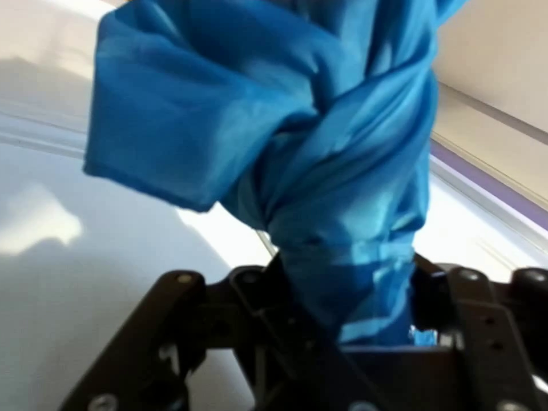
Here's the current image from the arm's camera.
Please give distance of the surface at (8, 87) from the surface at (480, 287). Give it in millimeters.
roughly 352 mm
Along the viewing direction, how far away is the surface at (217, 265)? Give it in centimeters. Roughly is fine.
roughly 25 cm
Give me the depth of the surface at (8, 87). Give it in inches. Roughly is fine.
roughly 13 in
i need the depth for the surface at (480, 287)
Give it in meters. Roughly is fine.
roughly 0.12 m
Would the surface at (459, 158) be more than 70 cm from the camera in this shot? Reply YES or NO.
YES
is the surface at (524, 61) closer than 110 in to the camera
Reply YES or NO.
YES
